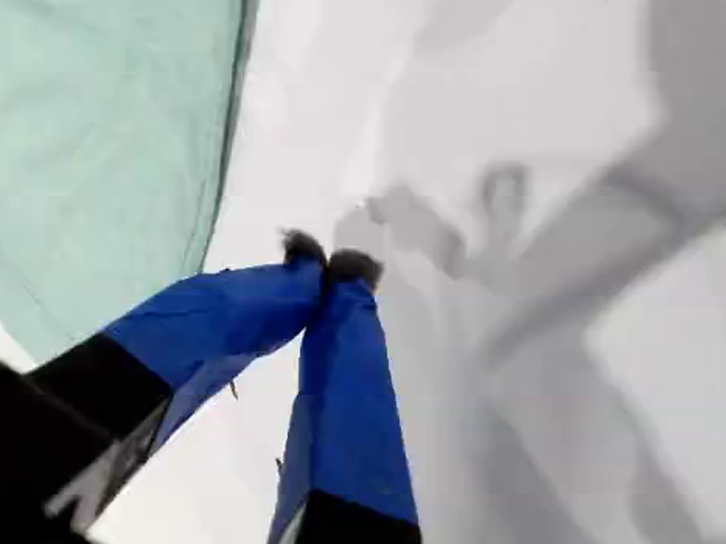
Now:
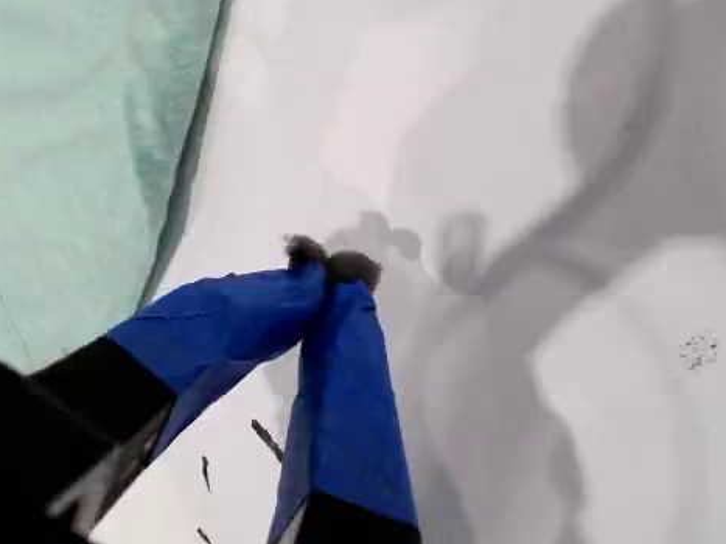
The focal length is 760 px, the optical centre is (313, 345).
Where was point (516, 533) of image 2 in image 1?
[588, 469]
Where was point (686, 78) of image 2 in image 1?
out of view
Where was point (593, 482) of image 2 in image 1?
[654, 392]
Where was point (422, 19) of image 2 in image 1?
out of view
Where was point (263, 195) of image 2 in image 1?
[269, 191]
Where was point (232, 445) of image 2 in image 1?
hidden
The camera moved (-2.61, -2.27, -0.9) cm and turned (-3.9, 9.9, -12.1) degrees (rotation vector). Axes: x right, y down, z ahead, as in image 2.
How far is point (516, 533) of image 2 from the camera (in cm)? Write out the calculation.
Match in image 1: (588, 469)
Lens distortion: small
With the camera's turn undone = (588, 469) rotated by (3.9, -9.9, 12.1) degrees = (421, 451)
Parallax in x = 421 - 516 = -95 px
Pixels from centre = 421 - 313 = 108 px
Depth = (focal length · move right - pixels from centre · move ahead) / parallax = (760 · (-2.61) - 108 · (-0.9)) / (-95) = (-1983.6 - (-97.2)) / (-95) = -1886.4 / (-95) = 19.9 cm
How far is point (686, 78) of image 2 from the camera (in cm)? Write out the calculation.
Match in image 1: out of view, so can't triangulate
Depth by eye ≈ 17.1 cm
